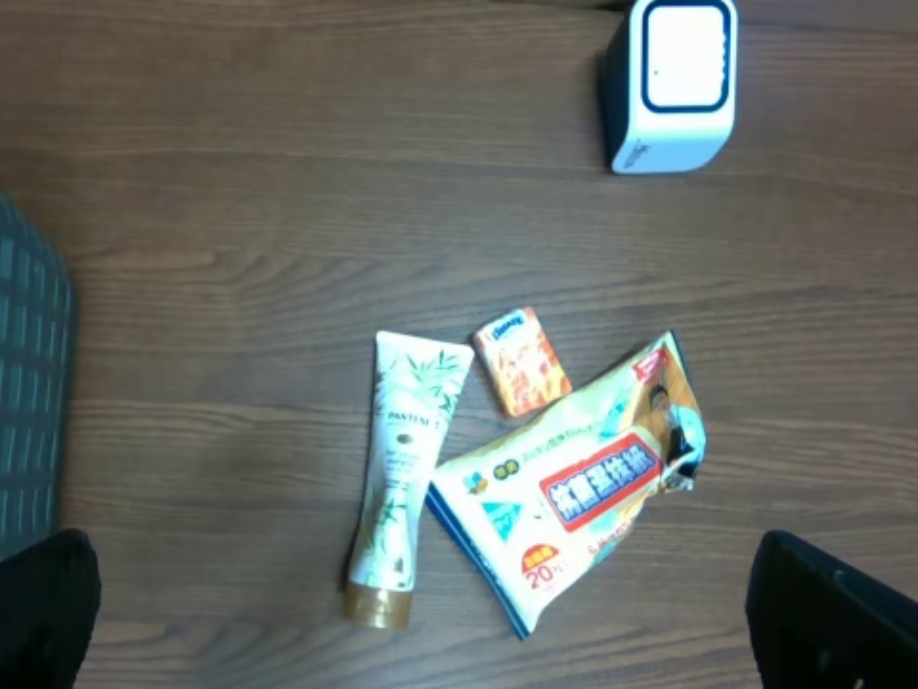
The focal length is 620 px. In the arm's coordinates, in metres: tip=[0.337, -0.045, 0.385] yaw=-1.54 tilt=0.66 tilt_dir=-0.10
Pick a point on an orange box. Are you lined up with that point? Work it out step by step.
Orange box: at (513, 345)
Where the gripper would land if it went straight down: (354, 488)
Error right in the image ≈ 0.118 m
Error up in the image ≈ 0.110 m
Image right, in the arm's axes = (cos(yaw), sin(yaw)) = (cos(-1.54), sin(-1.54)) = (0.031, -1.000)
Image up, in the arm's axes = (-sin(yaw), cos(yaw)) = (1.000, 0.031)
Move = error right × image right + error up × image up = 0.118 × (0.031, -1.000) + 0.110 × (1.000, 0.031) = (0.114, -0.115) m
New position = tip + move = (0.337, -0.045) + (0.114, -0.115) = (0.451, -0.160) m
Length of the move = √(0.114² + (-0.115)²) = 0.162 m
Lined up (within 0.02 m)? 0.162 ≥ 0.02, so no
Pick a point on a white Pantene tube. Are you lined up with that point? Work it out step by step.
White Pantene tube: at (419, 364)
Where the gripper would land if it went straight down: (354, 488)
Error right in the image ≈ 0.046 m
Error up in the image ≈ 0.095 m
Image right, in the arm's axes = (cos(yaw), sin(yaw)) = (cos(-1.54), sin(-1.54)) = (0.031, -1.000)
Image up, in the arm's axes = (-sin(yaw), cos(yaw)) = (1.000, 0.031)
Move = error right × image right + error up × image up = 0.046 × (0.031, -1.000) + 0.095 × (1.000, 0.031) = (0.096, -0.043) m
New position = tip + move = (0.337, -0.045) + (0.096, -0.043) = (0.433, -0.088) m
Length of the move = √(0.096² + (-0.043)²) = 0.105 m
Lined up (within 0.02 m)? 0.105 ≥ 0.02, so no
